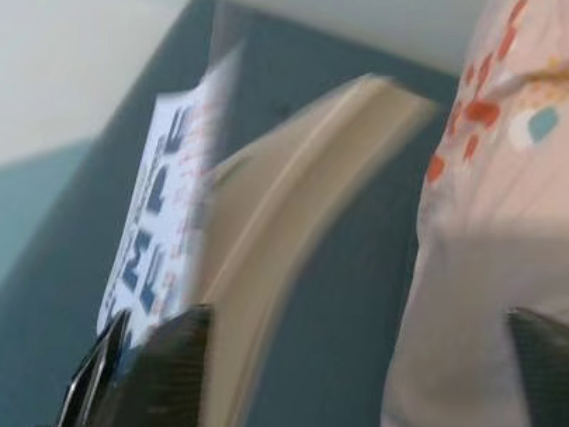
Prompt: Range to the surface at (x=472, y=174) (cm)?
Response: 43.7 centimeters

Prompt: Range to the surface at (x=446, y=225) (cm)?
Response: 46.5 centimeters

Prompt: Range to the surface at (x=464, y=111) (cm)?
Response: 53.3 centimeters

Prompt: Range to the surface at (x=10, y=115) (cm)?
Response: 93.2 centimeters

Prompt: Range to the surface at (x=547, y=150) (cm)?
Response: 35.3 centimeters

Prompt: Range to the surface at (x=193, y=353) (cm)?
Response: 9.4 centimeters

Prompt: Check whether the distance from the camera to the surface at (x=124, y=379) is below 10 centimeters.
Response: yes

Prompt: How distant is the surface at (x=472, y=174) from the surface at (x=124, y=379) (cm)?
Response: 39.3 centimeters

